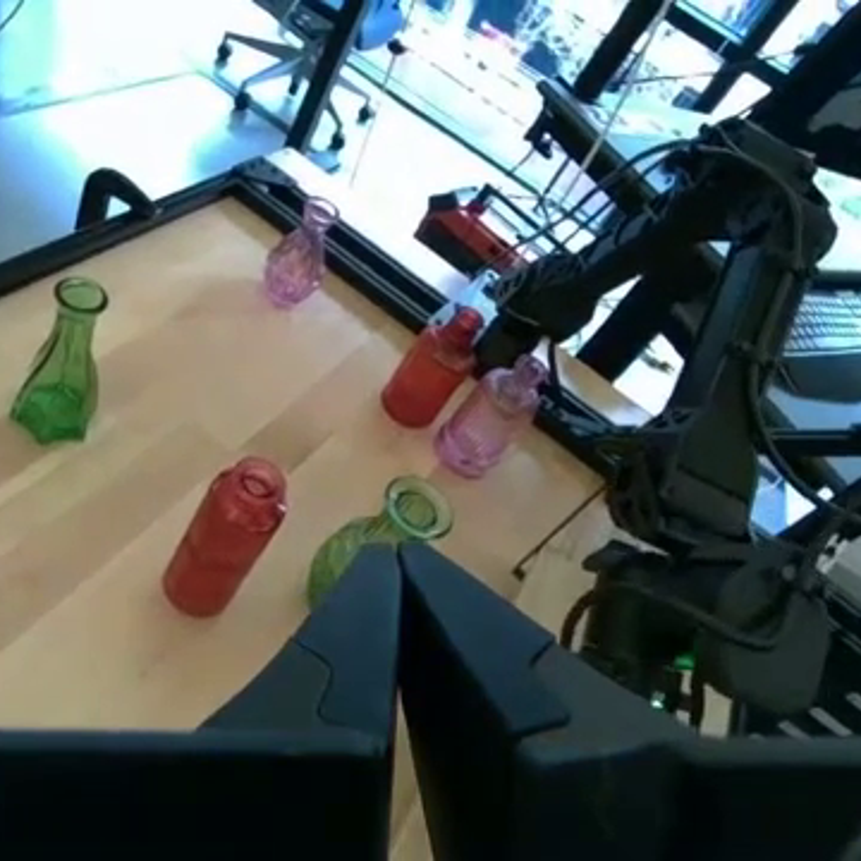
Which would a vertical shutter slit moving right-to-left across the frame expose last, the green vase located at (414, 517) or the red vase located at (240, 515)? the red vase
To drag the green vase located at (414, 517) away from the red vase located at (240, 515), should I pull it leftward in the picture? no
